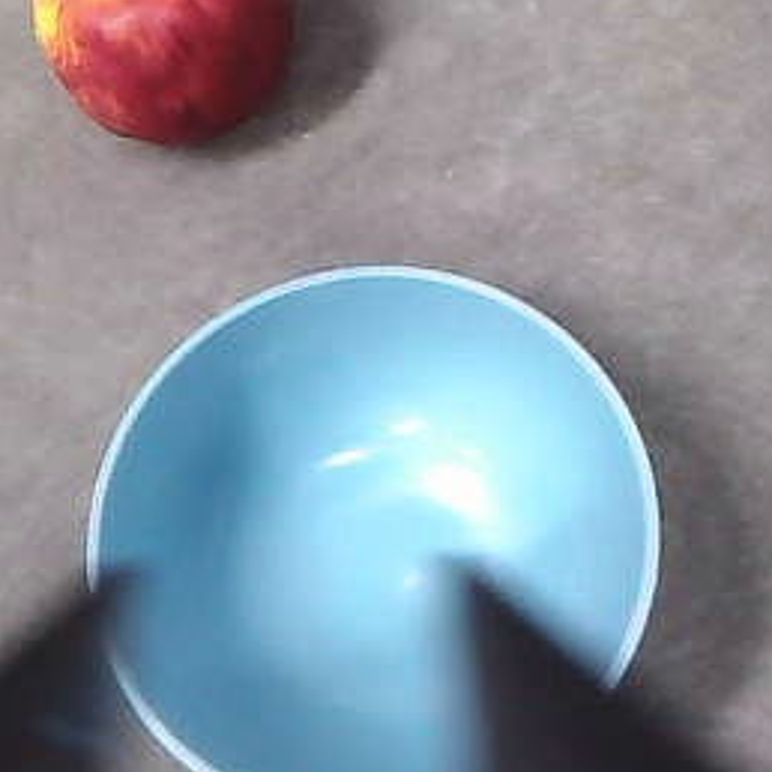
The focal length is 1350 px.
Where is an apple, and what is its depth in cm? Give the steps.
Pixel: (163, 4)
Opposite edges: (34, 8), (291, 8)
Size in pixels = 291 − 34 = 257 px
Real size ≈ 7.1 cm
Distance from the camera = focal length × real size ÷ size in pixels = 1350 × 7.1 ÷ 257 = 37.3 cm
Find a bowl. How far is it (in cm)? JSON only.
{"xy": [375, 429], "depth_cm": 33.9}
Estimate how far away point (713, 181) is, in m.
0.366
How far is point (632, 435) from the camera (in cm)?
27.8
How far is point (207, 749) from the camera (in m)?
0.271
